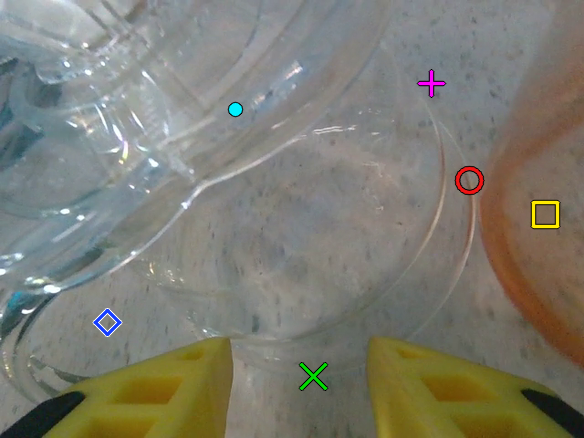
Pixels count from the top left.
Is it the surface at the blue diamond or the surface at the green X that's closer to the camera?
The surface at the green X.
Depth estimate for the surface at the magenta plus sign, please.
5.9 in.
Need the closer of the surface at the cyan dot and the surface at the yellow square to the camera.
The surface at the yellow square.
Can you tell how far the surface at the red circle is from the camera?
5.0 in.
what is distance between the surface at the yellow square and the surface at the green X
3.6 in.
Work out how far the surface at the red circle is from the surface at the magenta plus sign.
2.0 in.
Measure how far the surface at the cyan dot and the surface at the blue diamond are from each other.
5.2 in.
